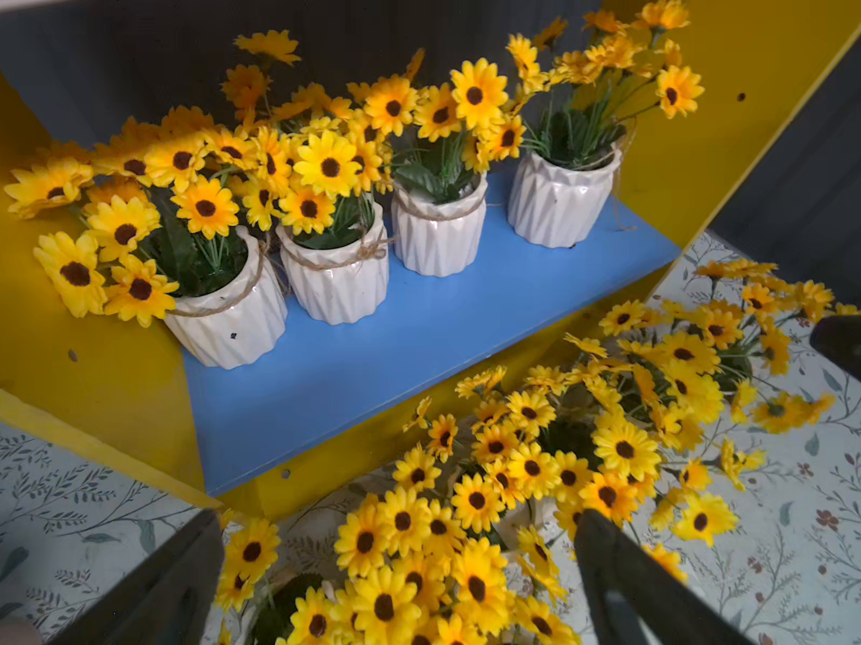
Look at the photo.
Q: If the white pot at (230, 337) were pushed a little toward the left edge of the frame, would it get farther from the centre?
A: Yes
Q: In a left-to-right scan of the image, is the white pot at (230, 337) met after or before the midpoint?
A: Before
